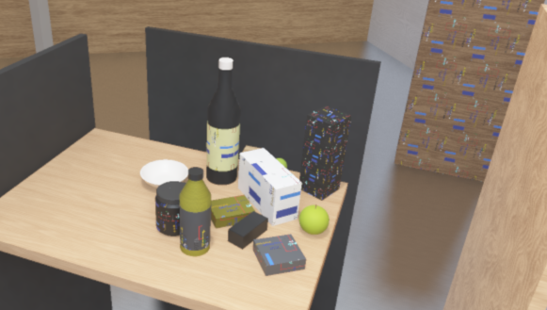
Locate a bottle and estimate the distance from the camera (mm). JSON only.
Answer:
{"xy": [223, 129], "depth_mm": 1185}

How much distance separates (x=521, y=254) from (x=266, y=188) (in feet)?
1.626

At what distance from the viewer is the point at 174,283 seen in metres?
0.960

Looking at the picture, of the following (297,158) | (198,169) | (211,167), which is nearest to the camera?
(198,169)

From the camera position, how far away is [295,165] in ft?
5.667

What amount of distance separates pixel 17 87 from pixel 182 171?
0.418 m

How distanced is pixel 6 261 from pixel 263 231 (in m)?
0.627

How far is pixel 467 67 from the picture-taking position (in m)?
2.710

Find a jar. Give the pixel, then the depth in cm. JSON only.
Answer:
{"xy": [168, 207], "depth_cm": 103.4}

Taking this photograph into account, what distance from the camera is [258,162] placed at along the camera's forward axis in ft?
3.859

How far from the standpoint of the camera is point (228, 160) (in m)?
1.229

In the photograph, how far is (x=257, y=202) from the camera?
3.858 ft

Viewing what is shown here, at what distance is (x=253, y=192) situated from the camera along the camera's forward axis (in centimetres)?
118.3

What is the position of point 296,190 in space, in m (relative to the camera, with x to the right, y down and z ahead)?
(0.047, 0.076, 1.121)

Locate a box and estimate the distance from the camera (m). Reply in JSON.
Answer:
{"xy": [324, 152], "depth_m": 1.181}

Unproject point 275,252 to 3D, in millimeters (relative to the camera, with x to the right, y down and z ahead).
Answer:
(3, 187, 1020)

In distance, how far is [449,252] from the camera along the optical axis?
240.3 cm

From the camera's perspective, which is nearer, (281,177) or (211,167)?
(281,177)

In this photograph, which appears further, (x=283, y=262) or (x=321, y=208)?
(x=321, y=208)

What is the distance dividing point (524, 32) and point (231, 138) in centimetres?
194.9
